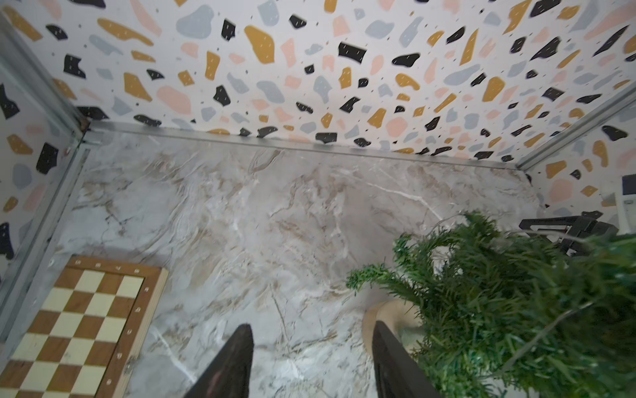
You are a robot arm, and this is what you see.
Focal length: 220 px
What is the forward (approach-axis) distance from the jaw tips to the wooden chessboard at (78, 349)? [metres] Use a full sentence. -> To be level with the wooden chessboard at (78, 349), the gripper must still advance 0.110 m.
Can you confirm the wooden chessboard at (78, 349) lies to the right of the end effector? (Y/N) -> N
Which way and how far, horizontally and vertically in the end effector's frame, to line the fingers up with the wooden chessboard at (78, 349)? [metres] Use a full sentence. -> The alignment correction needed for the wooden chessboard at (78, 349) in gripper coordinates is 0.292 m to the left and 0.183 m down.
